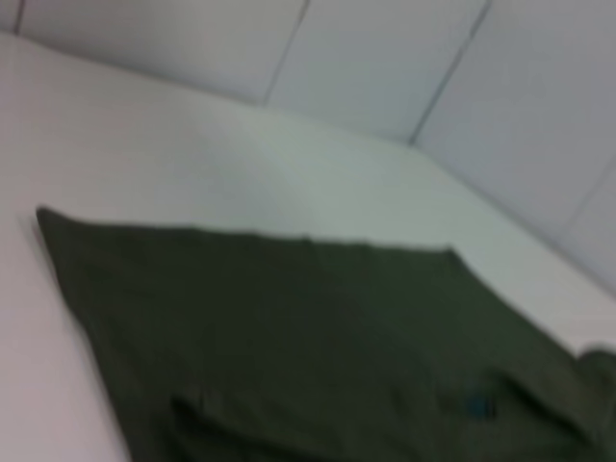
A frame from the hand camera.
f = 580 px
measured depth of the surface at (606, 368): 24.9 in
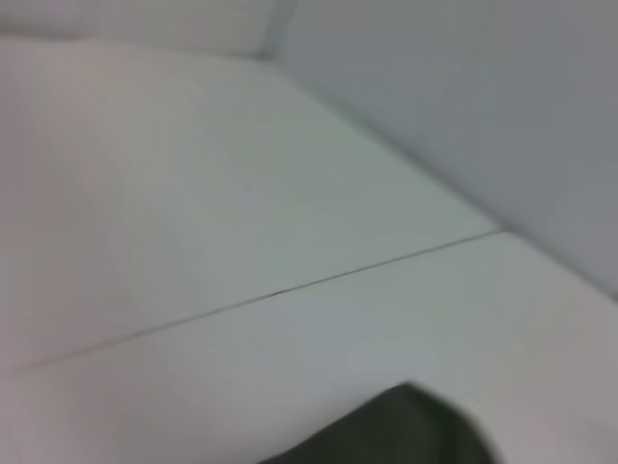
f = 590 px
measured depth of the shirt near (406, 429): 16.9 in
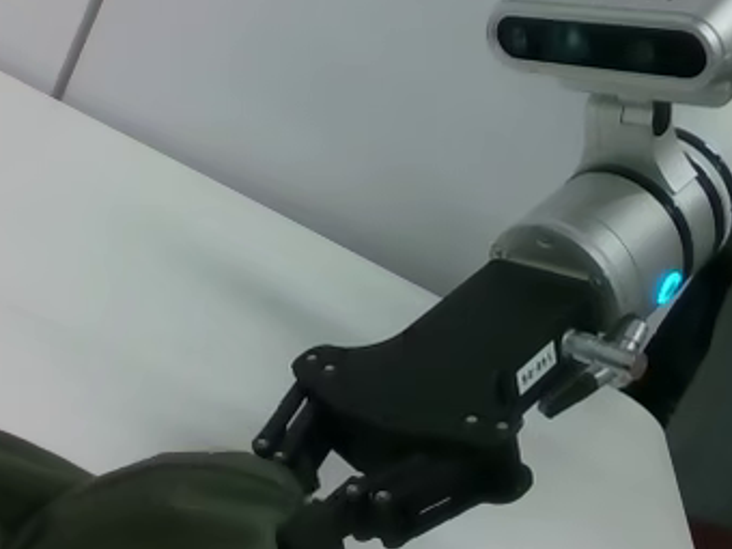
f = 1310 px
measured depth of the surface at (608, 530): 24.9 in
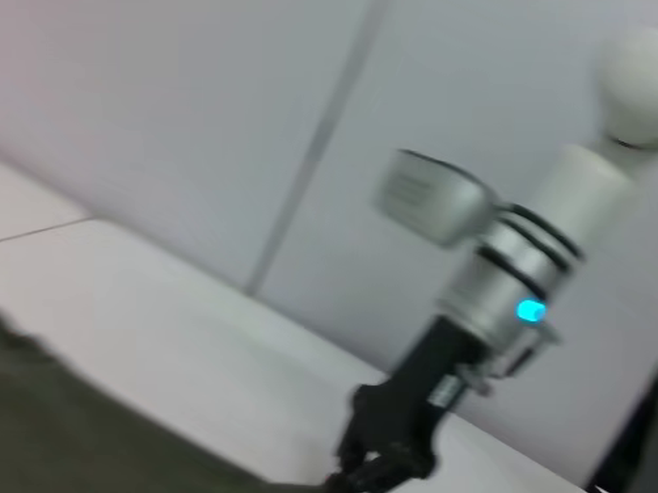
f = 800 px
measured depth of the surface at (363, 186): 31.6 in
